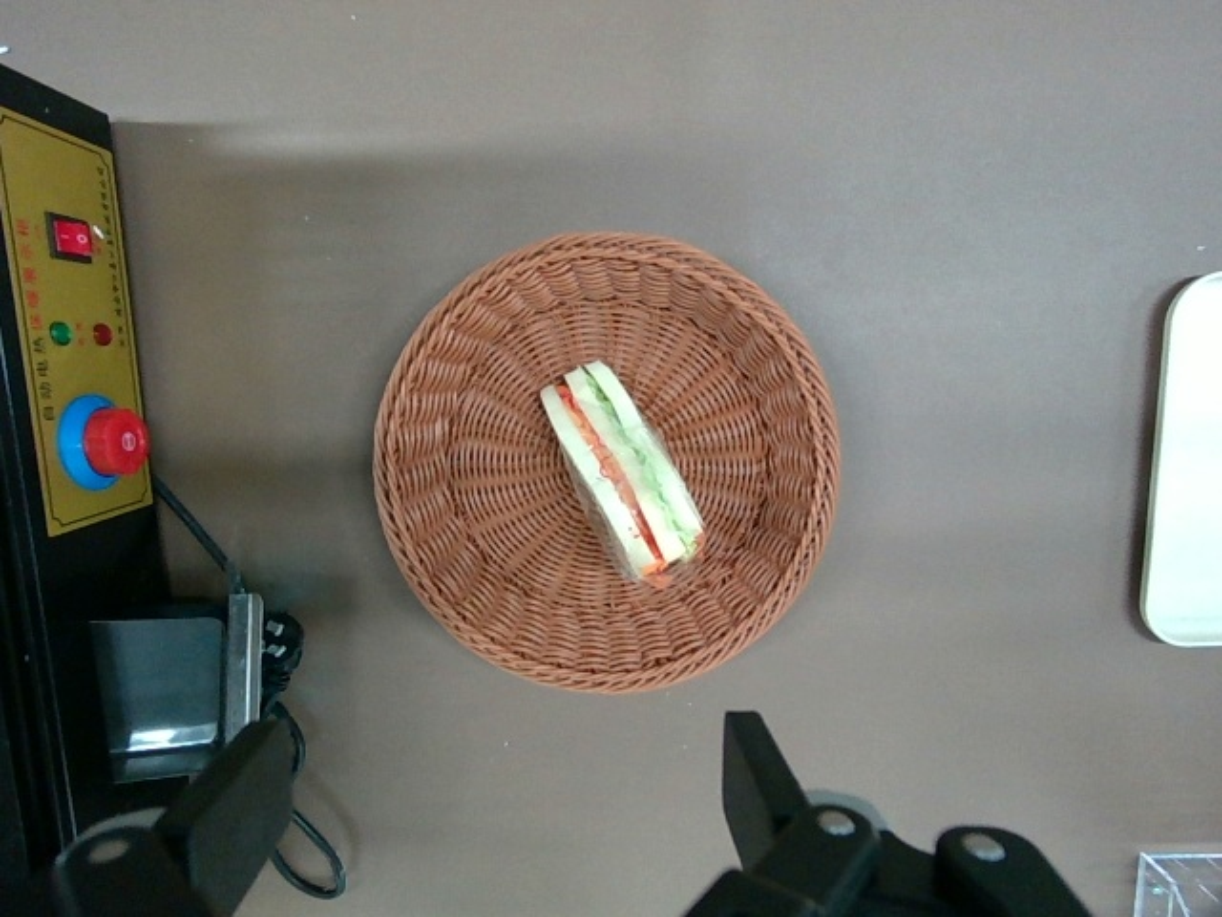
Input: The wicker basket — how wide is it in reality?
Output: 29.1 cm
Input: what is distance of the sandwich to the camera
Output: 42.6 cm
